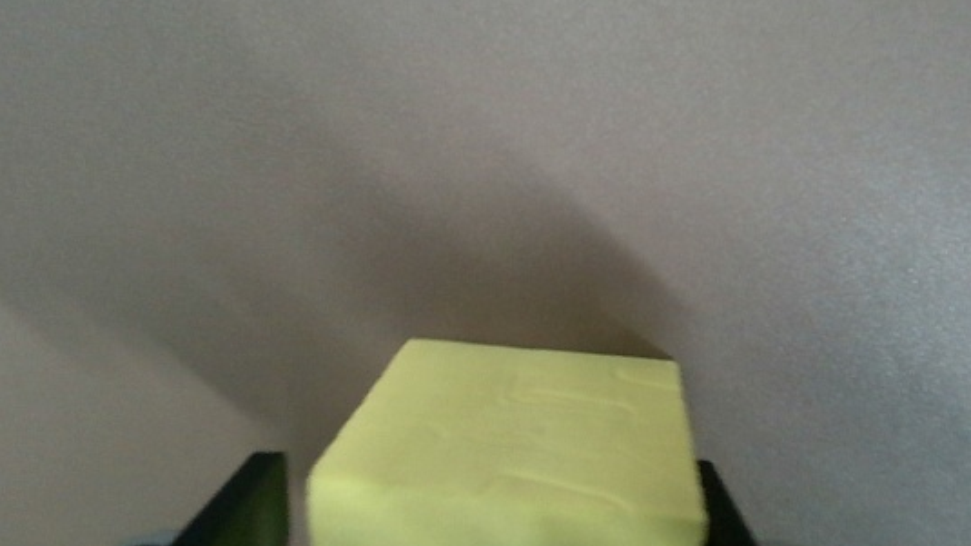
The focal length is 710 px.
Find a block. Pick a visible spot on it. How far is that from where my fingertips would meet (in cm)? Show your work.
Where the fingertips would meet: at (482, 498), depth ≈ 16.4 cm
Block: at (507, 510), depth ≈ 10.7 cm
Ahead = object depth - fingertip depth = 10.7 - 16.4 = -5.7 cm
Right of the fingertips ≈ 0.7 cm
Down from the fingertips ≈ -2.0 cm
Total distance = sqrt(ahead^2 + right^2 + down^2) = sqrt((-5.7)^2 + 0.7^2 + (-2.0)^2) = 6.1 cm
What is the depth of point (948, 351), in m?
0.157
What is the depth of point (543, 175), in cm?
15.7
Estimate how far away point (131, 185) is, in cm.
16.9
